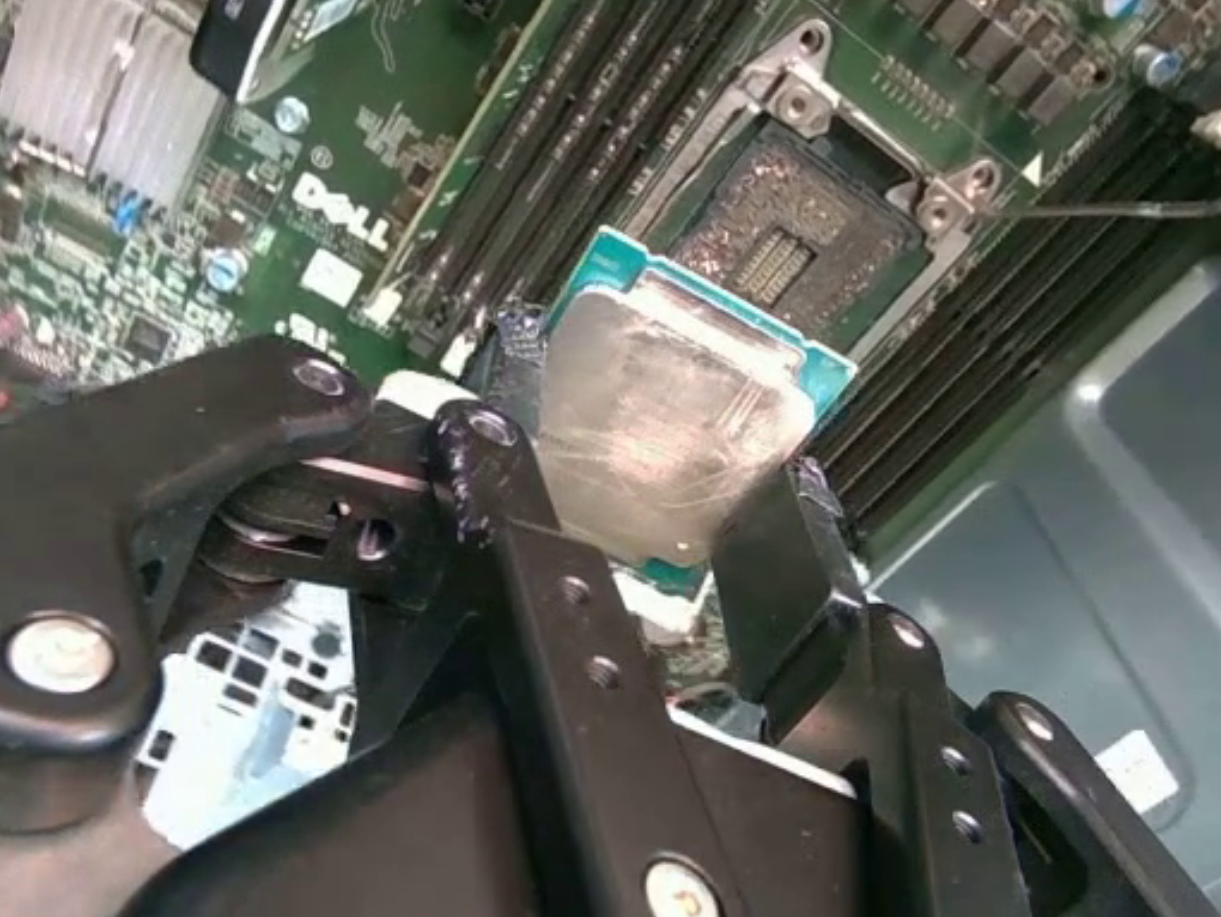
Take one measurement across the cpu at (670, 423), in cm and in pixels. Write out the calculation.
Real size ≈ 4.0 cm
Endpoints: (541, 346), (760, 477)
Size in the image = sqrt((760 - 541)^2 + (477 - 346)^2) = 255 px
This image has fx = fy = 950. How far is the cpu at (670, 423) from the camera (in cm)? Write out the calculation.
Depth = focal length * real size / size in the image = 950 * 4.0 / 255 = 14.9 cm
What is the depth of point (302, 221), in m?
0.244
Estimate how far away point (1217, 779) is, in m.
0.181
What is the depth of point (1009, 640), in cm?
24.3
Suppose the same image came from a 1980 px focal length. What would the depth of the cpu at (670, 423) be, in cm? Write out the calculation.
Depth = focal length * real size / size in the image = 1980 * 4.0 / 255 = 31.1 cm
